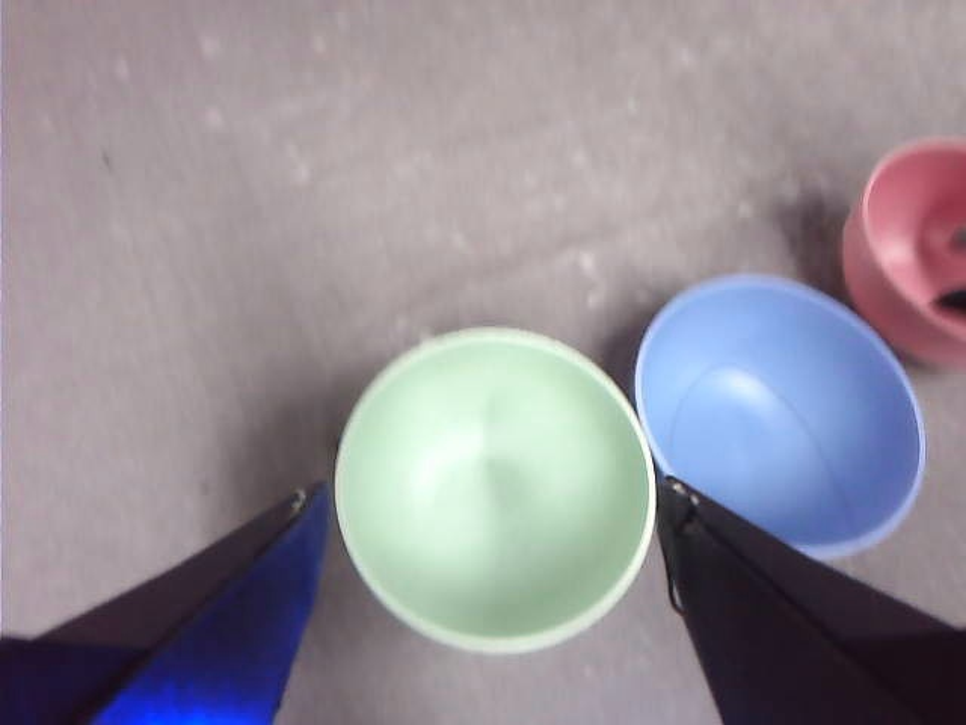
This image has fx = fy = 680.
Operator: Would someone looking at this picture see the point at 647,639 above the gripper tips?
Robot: no
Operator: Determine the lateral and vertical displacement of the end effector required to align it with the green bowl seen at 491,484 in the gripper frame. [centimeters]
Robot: left by 0.3 centimeters, then down by 13.2 centimeters
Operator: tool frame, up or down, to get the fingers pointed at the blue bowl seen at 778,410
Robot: down
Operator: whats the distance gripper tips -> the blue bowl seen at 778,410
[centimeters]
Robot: 33.9 centimeters
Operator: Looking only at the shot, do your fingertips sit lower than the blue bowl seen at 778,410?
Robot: yes
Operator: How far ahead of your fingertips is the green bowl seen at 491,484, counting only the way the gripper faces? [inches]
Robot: 9.4 inches
